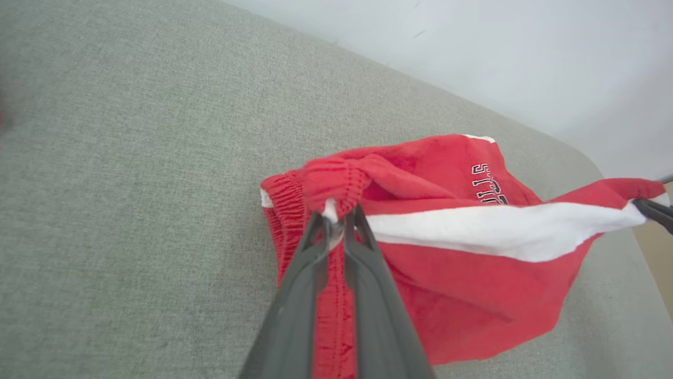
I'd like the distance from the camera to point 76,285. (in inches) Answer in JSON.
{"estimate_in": 4.7}
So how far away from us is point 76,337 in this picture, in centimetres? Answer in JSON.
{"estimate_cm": 11.4}
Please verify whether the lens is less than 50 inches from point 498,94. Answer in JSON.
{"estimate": true}
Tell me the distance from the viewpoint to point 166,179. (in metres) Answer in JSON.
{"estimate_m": 0.155}
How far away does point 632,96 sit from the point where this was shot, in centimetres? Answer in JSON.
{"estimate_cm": 55.8}
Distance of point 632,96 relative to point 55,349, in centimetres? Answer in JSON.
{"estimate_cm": 91.9}
